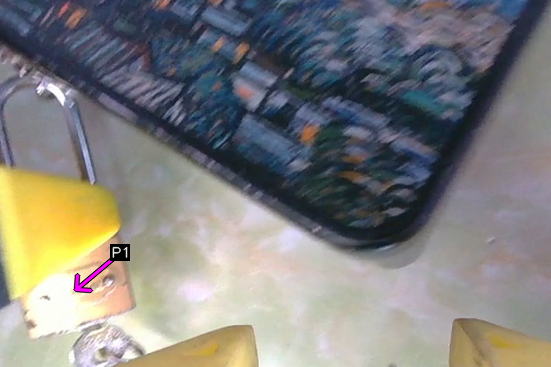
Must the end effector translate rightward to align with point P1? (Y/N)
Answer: N.
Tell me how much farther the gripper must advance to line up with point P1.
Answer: About 5.9 centimetres.
